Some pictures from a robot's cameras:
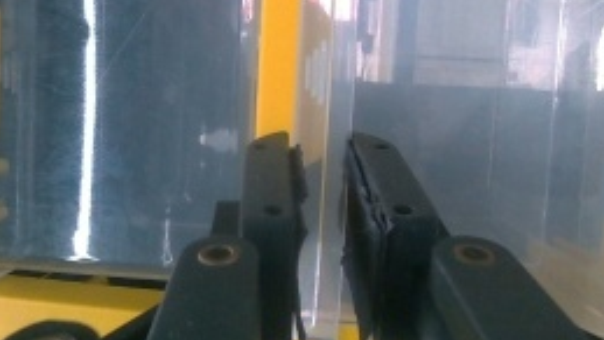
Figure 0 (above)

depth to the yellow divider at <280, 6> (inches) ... 4.2
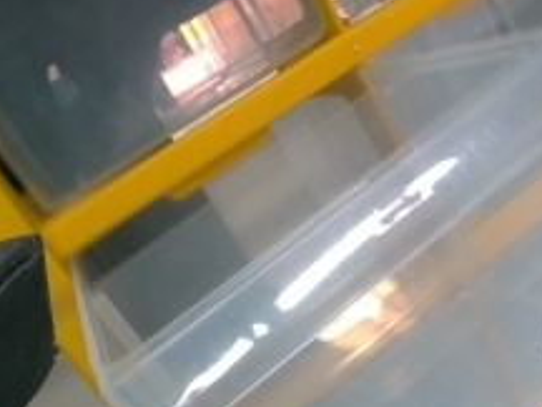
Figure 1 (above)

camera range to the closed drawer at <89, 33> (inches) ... 6.4
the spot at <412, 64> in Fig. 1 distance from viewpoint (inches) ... 7.9
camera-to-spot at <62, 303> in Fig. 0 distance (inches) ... 4.7
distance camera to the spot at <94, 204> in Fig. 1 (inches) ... 6.3
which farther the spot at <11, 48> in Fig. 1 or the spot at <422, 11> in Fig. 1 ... spot at <422, 11> in Fig. 1
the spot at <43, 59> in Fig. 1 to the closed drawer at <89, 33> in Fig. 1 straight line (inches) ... 0.6
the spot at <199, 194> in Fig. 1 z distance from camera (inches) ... 7.1
